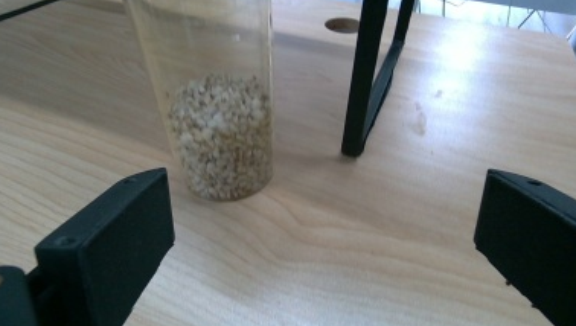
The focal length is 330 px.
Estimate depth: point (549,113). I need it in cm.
27.6cm
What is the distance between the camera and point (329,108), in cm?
27.8cm
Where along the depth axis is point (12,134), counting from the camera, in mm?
252mm
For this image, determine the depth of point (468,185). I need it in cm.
21.8cm
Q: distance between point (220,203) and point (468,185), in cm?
16.3cm
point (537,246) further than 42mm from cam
yes
